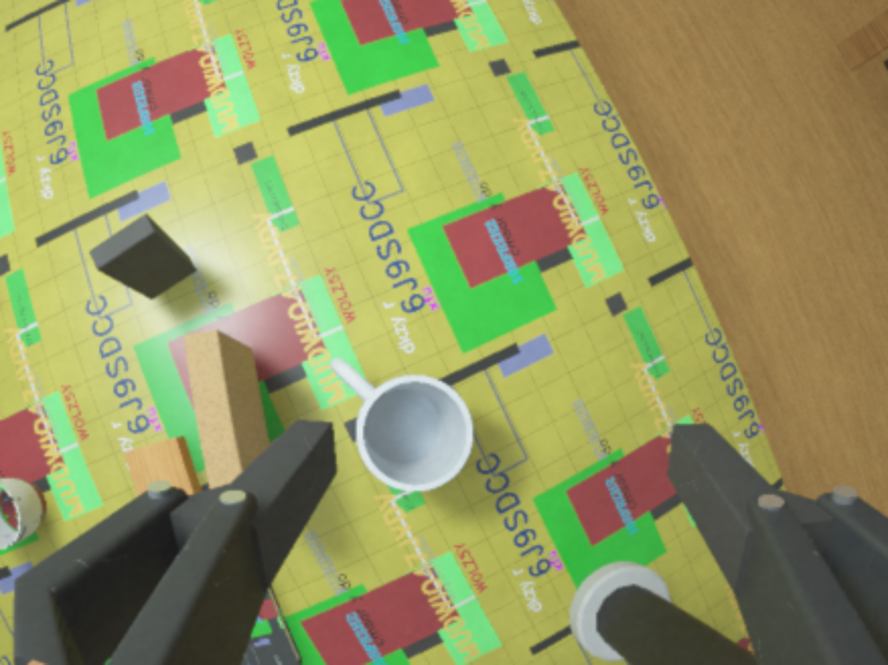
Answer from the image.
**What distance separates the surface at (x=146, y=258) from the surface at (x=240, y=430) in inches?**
5 in

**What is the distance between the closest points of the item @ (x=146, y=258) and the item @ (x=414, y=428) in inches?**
5 in

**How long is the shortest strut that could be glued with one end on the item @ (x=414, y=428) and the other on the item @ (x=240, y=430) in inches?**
2 in

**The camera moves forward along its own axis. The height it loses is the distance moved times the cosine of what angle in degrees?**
11°

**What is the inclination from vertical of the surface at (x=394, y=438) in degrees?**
90°

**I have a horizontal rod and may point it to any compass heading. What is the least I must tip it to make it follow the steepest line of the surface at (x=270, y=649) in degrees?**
0°

